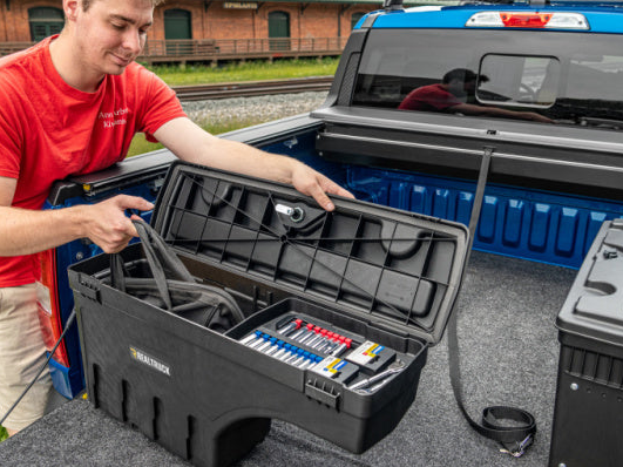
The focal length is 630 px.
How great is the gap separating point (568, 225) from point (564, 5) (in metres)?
1.31

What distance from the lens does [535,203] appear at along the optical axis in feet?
10.8

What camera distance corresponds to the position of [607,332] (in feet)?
5.31

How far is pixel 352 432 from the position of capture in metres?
1.51

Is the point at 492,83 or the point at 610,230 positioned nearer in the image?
the point at 610,230

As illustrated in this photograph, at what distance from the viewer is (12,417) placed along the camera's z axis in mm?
2562

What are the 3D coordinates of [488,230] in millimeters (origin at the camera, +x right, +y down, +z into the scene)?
(1001, -17, 3533)

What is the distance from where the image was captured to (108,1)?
2154 millimetres

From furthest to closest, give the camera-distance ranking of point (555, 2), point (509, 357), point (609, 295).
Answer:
point (555, 2), point (509, 357), point (609, 295)

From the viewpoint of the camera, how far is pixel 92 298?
1986 mm

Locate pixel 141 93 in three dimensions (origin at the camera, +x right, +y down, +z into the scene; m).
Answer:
(-0.76, -0.63, 2.78)

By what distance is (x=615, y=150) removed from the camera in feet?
8.75

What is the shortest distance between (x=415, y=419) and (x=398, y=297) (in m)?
0.59

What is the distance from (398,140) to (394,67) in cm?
52

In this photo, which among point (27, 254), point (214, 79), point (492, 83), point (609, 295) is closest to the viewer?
point (609, 295)

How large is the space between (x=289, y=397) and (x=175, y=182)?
3.70 ft

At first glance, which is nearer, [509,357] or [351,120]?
[509,357]

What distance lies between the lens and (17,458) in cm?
186

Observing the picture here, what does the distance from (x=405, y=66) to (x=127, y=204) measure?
1.96 metres

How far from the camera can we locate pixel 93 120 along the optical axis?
2.42 meters

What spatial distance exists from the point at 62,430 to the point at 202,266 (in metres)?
0.72

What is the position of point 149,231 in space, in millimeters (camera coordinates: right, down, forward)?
(-507, -6, 1965)
